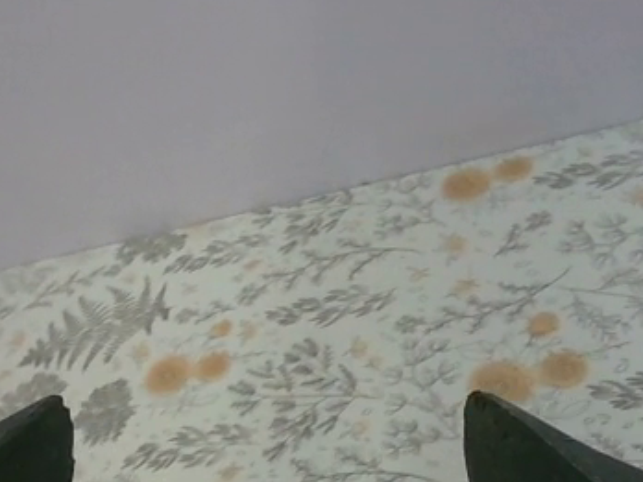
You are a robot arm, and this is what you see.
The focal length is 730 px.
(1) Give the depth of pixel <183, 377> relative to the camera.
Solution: Pixel <183, 377> sits about 0.569 metres away.
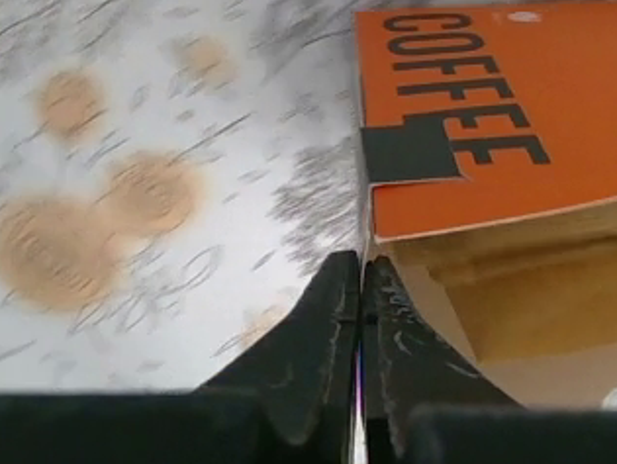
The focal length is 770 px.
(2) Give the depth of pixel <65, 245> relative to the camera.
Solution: Pixel <65, 245> sits about 0.266 metres away.
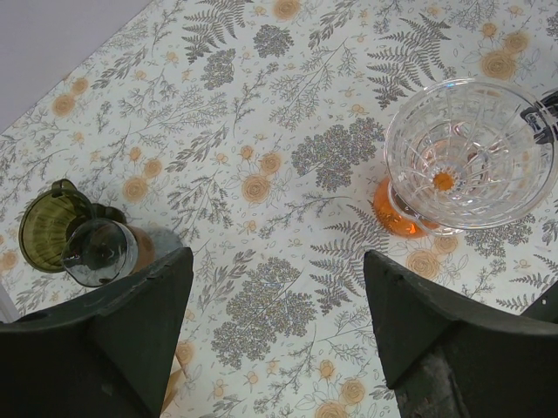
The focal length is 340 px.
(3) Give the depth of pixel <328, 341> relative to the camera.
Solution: Pixel <328, 341> sits about 0.420 metres away.
